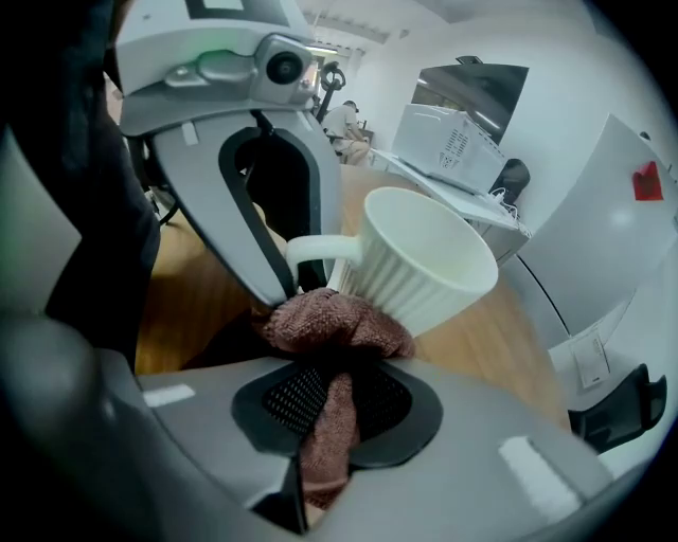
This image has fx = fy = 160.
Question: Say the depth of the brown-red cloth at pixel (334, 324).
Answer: 82 mm

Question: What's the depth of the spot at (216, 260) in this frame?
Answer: 140 mm

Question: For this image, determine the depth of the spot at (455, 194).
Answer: 474 mm

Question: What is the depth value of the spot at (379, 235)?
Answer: 63 mm

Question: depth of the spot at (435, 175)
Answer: 495 mm

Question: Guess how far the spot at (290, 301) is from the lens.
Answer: 72 mm

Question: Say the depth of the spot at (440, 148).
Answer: 415 mm

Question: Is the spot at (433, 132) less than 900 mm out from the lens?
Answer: Yes

